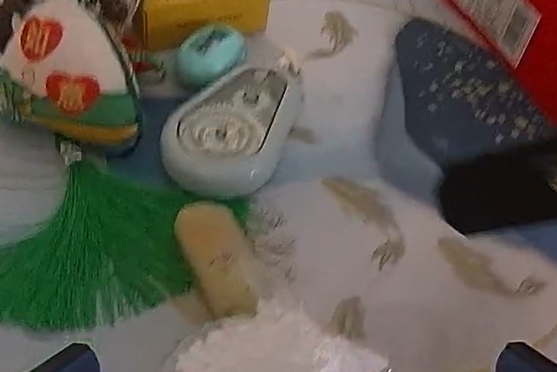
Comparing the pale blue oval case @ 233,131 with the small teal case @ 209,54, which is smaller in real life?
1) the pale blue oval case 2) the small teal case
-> 2) the small teal case
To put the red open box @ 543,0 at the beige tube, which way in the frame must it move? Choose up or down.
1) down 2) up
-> 1) down
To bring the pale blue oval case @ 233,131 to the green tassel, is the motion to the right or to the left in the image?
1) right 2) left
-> 2) left
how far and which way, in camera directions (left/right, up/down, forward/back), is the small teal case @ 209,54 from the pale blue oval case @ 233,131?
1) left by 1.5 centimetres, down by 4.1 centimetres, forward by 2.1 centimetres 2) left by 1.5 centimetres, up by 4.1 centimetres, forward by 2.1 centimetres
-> 2) left by 1.5 centimetres, up by 4.1 centimetres, forward by 2.1 centimetres
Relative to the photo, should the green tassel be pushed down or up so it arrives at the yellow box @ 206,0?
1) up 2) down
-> 1) up
